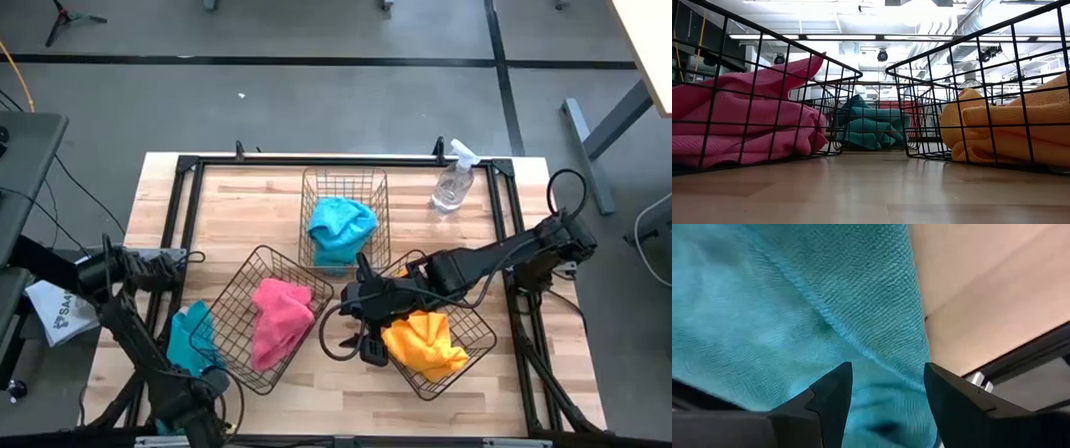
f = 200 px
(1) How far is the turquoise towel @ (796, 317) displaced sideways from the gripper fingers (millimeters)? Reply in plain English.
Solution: 54 mm left, more or less.
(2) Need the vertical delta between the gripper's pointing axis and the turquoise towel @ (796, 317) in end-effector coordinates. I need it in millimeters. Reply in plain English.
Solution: Moving 27 mm up aligns it.
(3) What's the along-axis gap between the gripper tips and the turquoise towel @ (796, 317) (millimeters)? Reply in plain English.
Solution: 16 mm in the pointing direction.
